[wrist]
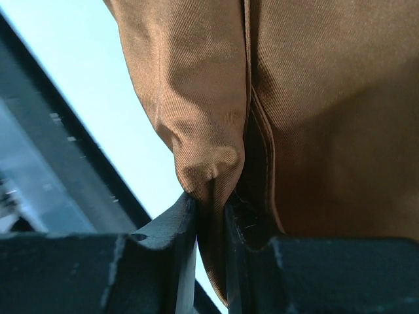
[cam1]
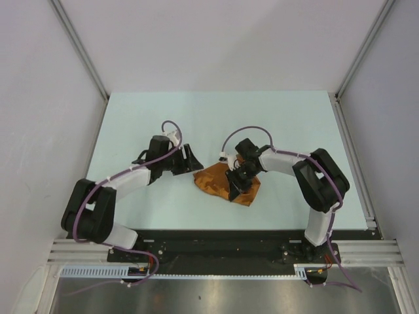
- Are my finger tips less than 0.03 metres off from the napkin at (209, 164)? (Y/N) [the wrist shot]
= N
